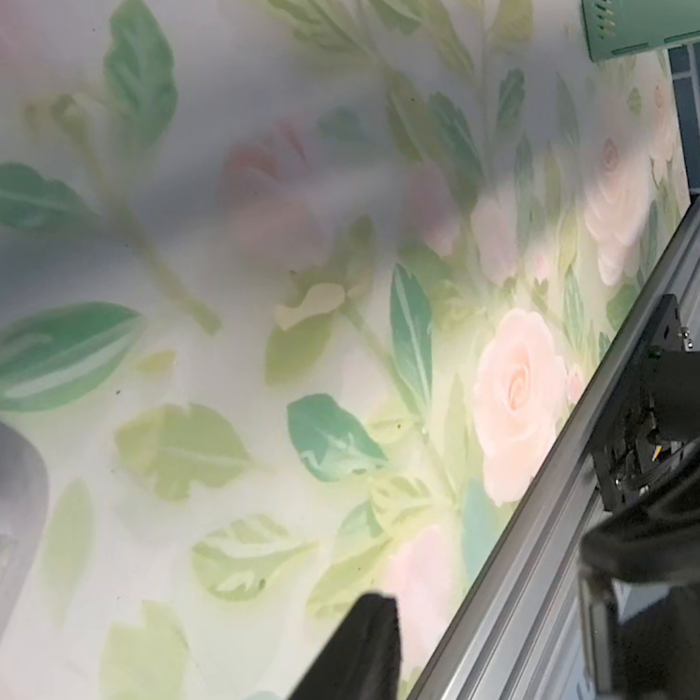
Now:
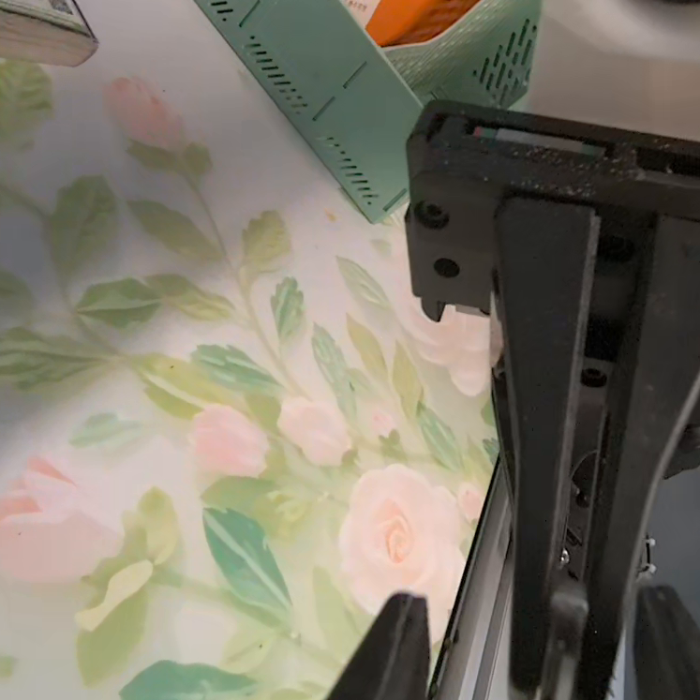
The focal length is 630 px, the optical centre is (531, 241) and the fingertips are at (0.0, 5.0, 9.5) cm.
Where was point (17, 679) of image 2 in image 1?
[216, 342]
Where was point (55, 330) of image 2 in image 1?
out of view
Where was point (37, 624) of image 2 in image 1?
[244, 296]
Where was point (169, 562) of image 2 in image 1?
[357, 300]
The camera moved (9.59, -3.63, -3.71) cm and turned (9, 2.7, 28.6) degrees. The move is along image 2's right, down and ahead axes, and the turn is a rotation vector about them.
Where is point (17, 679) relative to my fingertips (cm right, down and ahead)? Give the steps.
Match in image 1: (216, 342)
Lens distortion: small
Without the rotation = (216, 342) rotated by (-9, -2.7, -28.6) degrees = (280, 607)
Shift in x = 280 - 17 = 263 px
Pixels from centre = 280 - 531 = -251 px
Depth = (focal length × move right - pixels from centre × move ahead) / shift = (630 × 9.59 - (-251) × (-3.71)) / 263 = (6041.7 - 931.21) / 263 = 5110.49 / 263 = 19.4 cm
Right of the camera ≈ -15.9 cm
Down from the camera ≈ 12.6 cm
From the fingertips = (right, down, depth) - fingertips = (-15.9, 12.6, 19.4) - (0.0, 5.0, 9.5) = (-15.9, 7.6, 9.9) cm
Between the fingers? no
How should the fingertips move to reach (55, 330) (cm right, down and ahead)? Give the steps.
Match in image 1: out of view, so can't triangulate
Depth ≈ 25.9 cm
Right of the camera ≈ -19.5 cm
Down from the camera ≈ 3.3 cm
From the fingertips = (right, down, depth) - fingertips = (-19.5, 3.3, 25.9) - (0.0, 5.0, 9.5) = (-19.5, -1.7, 16.4) cm
Between the fingers? no
